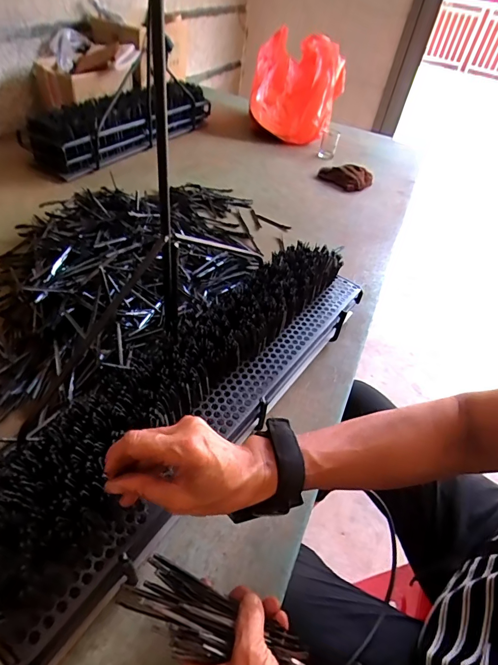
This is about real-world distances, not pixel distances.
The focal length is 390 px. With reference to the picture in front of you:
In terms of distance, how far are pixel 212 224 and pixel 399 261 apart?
3.261ft

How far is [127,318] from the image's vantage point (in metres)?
0.580

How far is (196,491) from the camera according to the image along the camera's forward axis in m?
0.285

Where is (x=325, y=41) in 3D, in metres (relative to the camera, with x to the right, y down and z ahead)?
(0.205, -0.775, 1.050)

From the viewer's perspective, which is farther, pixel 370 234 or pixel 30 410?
pixel 370 234

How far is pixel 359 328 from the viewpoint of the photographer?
2.198ft

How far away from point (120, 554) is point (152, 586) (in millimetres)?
39

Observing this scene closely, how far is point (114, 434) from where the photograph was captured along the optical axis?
364mm

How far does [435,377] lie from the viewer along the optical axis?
1252 mm

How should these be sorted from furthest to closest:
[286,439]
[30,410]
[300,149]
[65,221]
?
[300,149] > [65,221] > [30,410] > [286,439]

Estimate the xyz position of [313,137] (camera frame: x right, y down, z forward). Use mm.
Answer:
(188, -568, 1149)

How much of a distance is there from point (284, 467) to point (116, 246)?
18.24 inches

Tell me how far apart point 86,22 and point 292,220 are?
0.803 metres

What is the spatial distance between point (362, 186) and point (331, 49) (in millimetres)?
410

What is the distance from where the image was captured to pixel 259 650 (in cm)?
26.9

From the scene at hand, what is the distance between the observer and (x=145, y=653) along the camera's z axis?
0.341 metres

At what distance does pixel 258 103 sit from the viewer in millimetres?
1101

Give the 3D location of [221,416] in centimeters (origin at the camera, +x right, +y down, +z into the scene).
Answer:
(-3.1, 9.5, 44.6)

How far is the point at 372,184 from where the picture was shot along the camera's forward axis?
42.37 inches

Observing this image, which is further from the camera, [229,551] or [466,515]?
[466,515]

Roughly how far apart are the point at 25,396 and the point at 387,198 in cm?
96.6

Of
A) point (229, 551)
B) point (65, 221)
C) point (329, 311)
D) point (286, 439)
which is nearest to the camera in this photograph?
point (286, 439)
